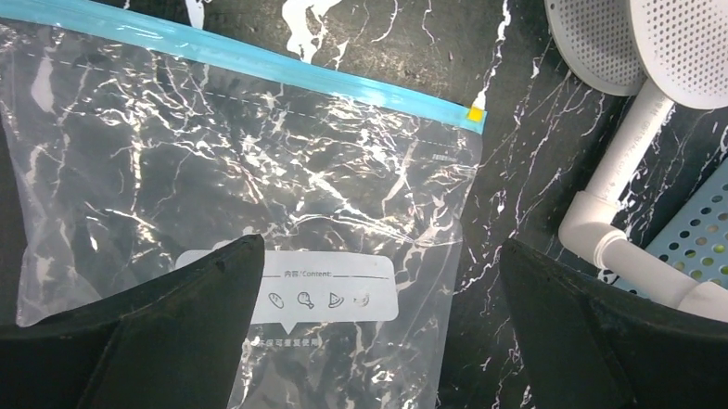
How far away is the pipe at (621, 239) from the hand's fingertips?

23.4 cm

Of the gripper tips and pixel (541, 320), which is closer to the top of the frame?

the gripper tips

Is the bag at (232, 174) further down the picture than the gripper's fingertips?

no

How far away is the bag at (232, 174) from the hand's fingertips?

12.8 cm

